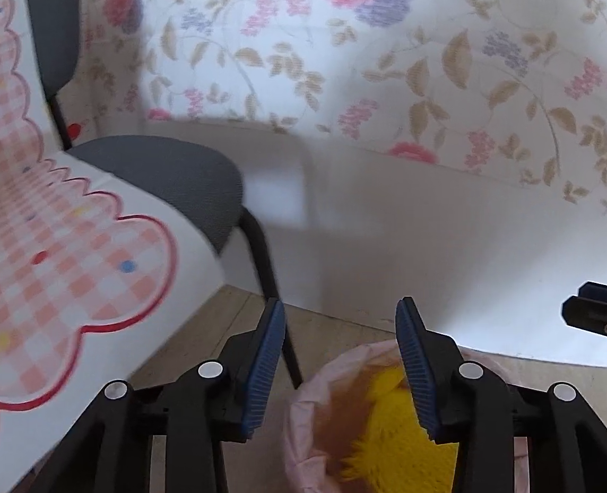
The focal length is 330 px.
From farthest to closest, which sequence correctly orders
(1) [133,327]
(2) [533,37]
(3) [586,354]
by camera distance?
(3) [586,354], (2) [533,37], (1) [133,327]

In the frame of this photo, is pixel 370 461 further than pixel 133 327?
Yes

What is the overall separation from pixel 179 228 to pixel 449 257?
478 millimetres

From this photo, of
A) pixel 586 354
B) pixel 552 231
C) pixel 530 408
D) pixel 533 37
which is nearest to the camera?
pixel 530 408

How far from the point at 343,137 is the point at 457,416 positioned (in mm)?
478

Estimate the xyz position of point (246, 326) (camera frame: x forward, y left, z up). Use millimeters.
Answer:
(720, 129, -181)

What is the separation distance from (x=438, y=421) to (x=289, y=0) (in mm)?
519

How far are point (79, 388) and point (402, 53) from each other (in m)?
0.492

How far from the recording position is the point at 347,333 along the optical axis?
0.717m

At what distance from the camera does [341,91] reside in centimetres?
44.5

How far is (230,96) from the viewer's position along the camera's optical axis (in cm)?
51.4

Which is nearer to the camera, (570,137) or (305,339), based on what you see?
(570,137)

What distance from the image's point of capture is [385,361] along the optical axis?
0.364 m

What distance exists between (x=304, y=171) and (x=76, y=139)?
23.43 inches

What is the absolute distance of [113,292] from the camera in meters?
0.167

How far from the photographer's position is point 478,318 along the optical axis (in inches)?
23.69

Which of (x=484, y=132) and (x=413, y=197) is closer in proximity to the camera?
(x=484, y=132)

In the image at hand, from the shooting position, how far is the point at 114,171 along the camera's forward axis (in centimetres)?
27.5

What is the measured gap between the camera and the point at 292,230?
0.635 meters

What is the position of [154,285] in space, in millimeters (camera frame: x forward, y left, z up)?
(182, 90, -24)

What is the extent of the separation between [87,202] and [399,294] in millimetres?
566

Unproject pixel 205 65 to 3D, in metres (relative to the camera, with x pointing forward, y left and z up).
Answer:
(0.495, 0.182, 0.313)

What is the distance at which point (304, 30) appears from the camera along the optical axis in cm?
40.7
